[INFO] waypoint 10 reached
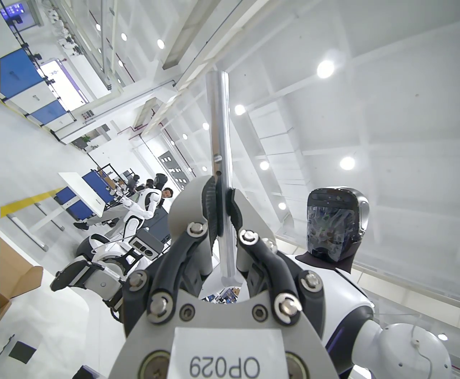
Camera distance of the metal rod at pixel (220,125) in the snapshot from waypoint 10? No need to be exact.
About 0.1 meters.
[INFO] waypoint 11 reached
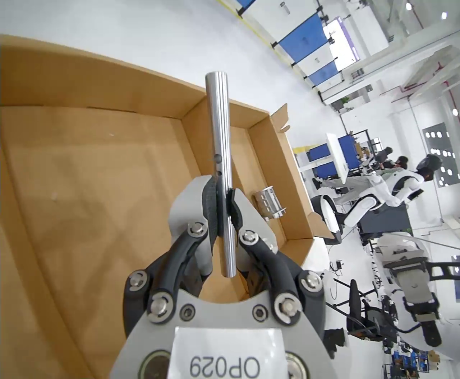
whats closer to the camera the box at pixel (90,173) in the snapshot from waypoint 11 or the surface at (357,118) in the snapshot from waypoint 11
The box at pixel (90,173) in the snapshot from waypoint 11.
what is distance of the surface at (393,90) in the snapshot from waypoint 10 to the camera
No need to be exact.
About 2.0 meters.
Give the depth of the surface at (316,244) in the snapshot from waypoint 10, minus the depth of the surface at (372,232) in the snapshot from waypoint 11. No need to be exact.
-4.0 meters.
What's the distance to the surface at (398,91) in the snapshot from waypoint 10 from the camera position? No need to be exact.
About 2.0 meters.
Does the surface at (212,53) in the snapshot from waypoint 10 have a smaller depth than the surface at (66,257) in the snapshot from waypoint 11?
No.
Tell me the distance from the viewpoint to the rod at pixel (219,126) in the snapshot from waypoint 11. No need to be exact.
About 0.1 meters.
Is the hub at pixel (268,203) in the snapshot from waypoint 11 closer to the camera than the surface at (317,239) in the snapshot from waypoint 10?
Yes.
